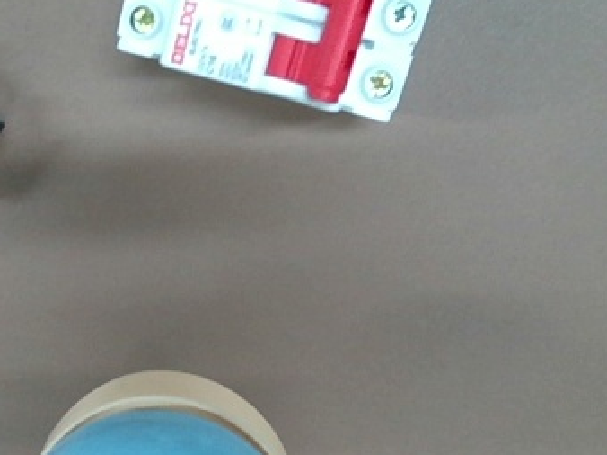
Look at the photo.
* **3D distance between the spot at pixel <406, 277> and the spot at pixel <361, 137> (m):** 0.051
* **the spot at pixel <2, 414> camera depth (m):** 0.252
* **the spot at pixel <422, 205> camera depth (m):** 0.240
